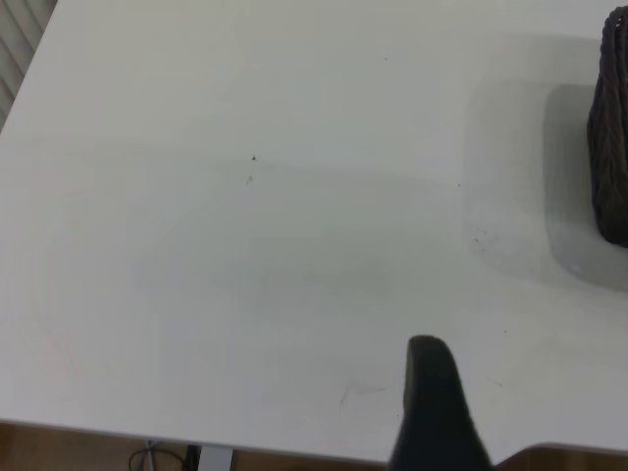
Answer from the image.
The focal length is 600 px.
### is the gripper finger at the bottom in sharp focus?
No, it looks soft and blurry.

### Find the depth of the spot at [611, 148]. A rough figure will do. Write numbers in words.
Forty-one centimetres

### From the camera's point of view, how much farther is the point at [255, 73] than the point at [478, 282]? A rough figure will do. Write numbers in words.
Ten centimetres

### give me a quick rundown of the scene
A mostly empty white tabletop with a few small dark marks and scuffs on it. A dark, ribbed or woven-looking object is cut off by the right edge, and a dark gripper finger comes in from the bottom. Below the table's near edge there's a strip of brown floor with some cable on the left.

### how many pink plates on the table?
None, no plates in view.

